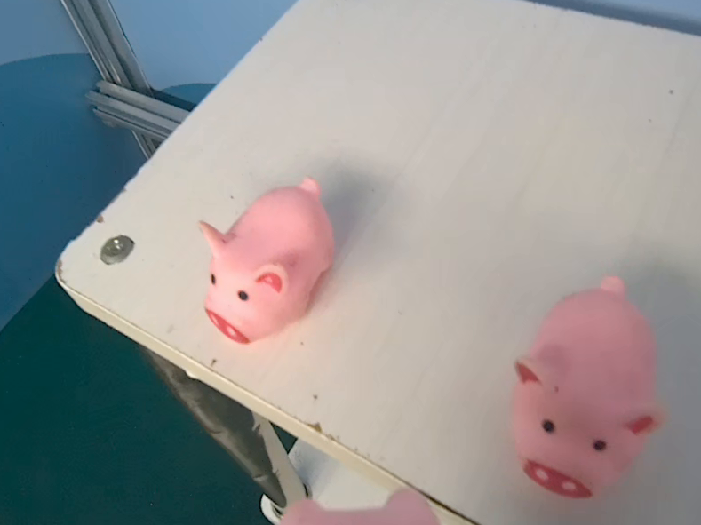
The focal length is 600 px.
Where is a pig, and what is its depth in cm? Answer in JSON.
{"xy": [270, 264], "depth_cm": 17.0}
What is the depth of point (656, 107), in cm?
21.6
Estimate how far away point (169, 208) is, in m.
0.222
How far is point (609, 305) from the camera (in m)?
0.148
